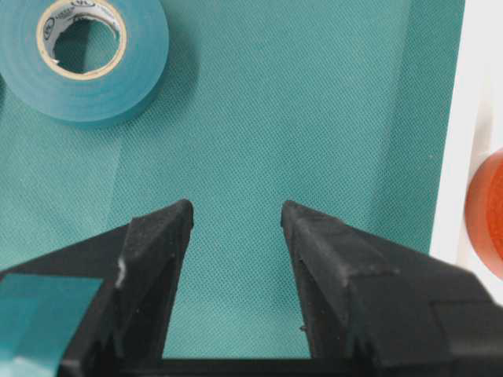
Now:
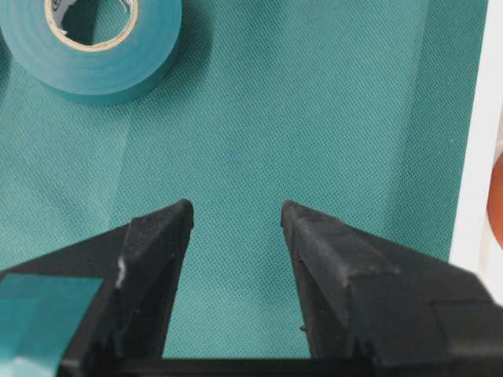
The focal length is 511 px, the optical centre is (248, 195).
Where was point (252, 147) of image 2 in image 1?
[239, 166]
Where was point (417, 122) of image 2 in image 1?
[397, 139]
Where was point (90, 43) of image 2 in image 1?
[82, 72]
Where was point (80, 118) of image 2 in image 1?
[73, 142]
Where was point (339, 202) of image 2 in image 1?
hidden
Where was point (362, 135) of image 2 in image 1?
[345, 152]
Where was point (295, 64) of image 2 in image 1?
[280, 85]
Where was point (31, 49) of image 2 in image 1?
[24, 78]
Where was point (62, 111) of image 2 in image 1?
[56, 135]
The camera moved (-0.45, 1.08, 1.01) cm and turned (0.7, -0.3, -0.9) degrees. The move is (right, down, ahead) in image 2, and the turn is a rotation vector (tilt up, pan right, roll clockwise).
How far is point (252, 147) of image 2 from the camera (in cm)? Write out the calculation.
Match in image 1: (239, 166)
Lens distortion: small
With the camera's turn undone = (239, 166) rotated by (-0.7, 0.3, 0.9) degrees = (242, 172)
Parallax in y = 172 − 147 = 25 px
Pixels from centre = 172 − 195 = -23 px
Depth = (focal length × move down − pixels from centre × move ahead) / parallax = (511 × 1.08 − (-23) × 1.01) / 25 = (551.88 − (-23.23)) / 25 = 575.11 / 25 = 23.0 cm
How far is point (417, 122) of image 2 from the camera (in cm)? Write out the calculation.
Match in image 1: (397, 139)
Lens distortion: small
With the camera's turn undone = (397, 139) rotated by (-0.7, 0.3, 0.9) degrees = (401, 148)
Parallax in y = 148 − 122 = 26 px
Pixels from centre = 148 − 195 = -47 px
Depth = (focal length × move down − pixels from centre × move ahead) / parallax = (511 × 1.08 − (-47) × 1.01) / 26 = (551.88 − (-47.47)) / 26 = 599.35 / 26 = 23.1 cm
